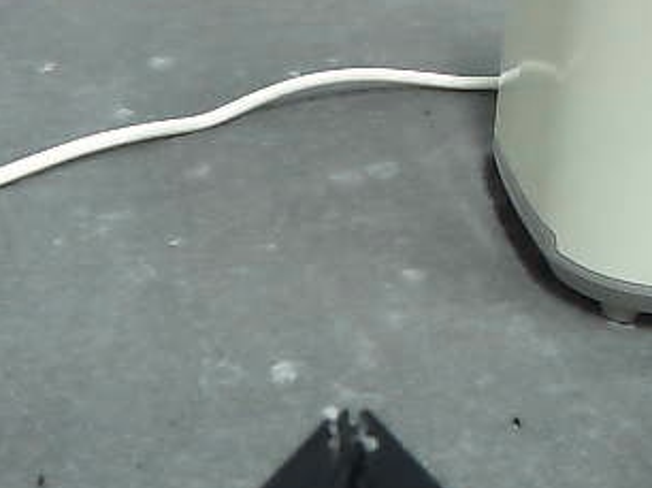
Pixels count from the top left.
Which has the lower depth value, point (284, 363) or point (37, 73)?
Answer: point (284, 363)
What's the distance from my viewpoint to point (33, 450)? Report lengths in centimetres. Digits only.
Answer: 30.0
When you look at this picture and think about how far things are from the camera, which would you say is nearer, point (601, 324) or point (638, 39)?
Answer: point (638, 39)
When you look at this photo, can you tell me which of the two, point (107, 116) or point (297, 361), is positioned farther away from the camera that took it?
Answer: point (107, 116)
